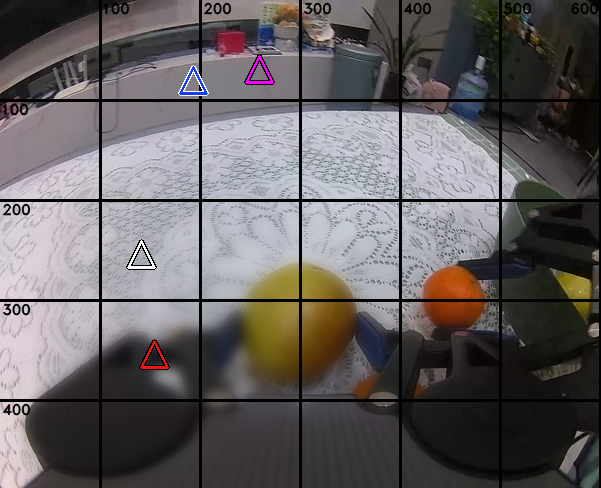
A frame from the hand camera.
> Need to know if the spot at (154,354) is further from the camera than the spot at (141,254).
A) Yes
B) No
B) No
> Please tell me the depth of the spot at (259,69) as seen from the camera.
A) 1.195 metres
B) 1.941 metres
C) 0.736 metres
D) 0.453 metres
A) 1.195 metres
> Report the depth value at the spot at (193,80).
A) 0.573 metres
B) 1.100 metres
B) 1.100 metres
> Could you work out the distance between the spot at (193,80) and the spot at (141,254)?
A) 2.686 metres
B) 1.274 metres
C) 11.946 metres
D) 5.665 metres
B) 1.274 metres
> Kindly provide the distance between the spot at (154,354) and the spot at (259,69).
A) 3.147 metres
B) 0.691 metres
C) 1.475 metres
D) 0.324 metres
C) 1.475 metres
